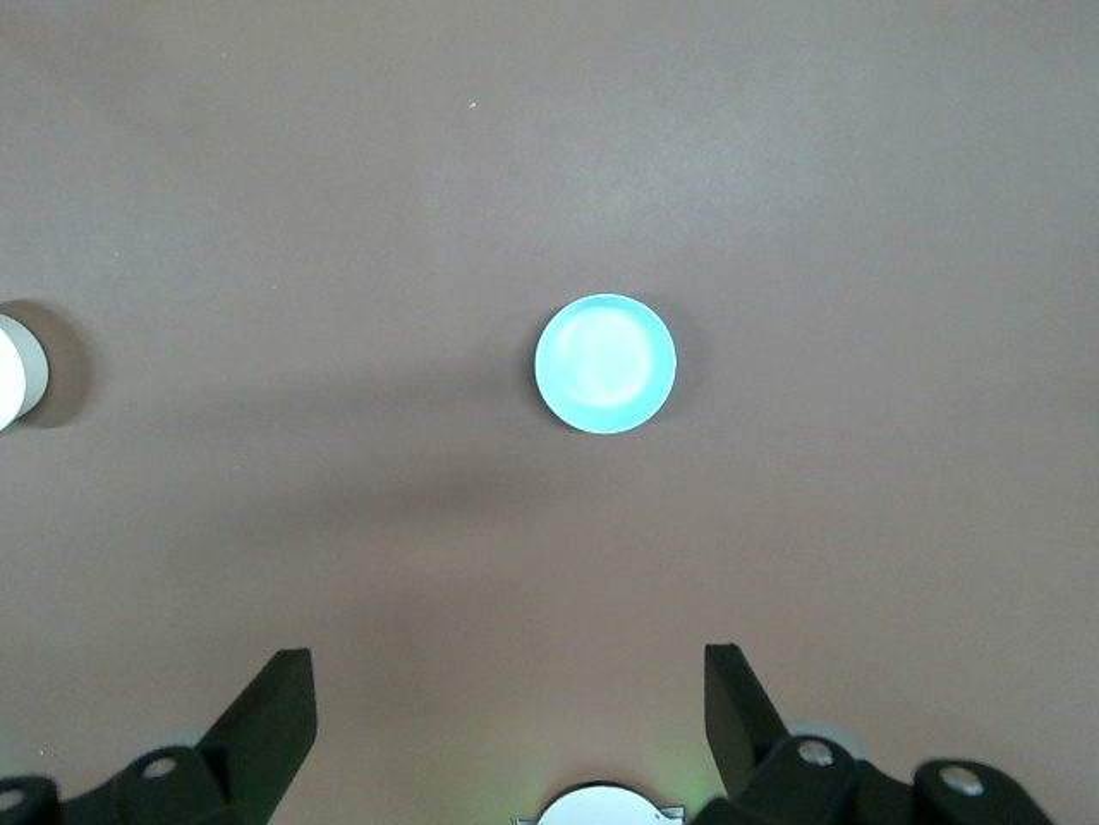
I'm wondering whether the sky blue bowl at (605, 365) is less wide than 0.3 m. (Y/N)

Y

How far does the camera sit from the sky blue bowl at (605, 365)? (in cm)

60.0 cm

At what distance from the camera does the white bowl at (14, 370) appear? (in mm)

561 mm

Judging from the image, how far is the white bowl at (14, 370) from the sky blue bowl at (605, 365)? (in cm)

50.8 cm

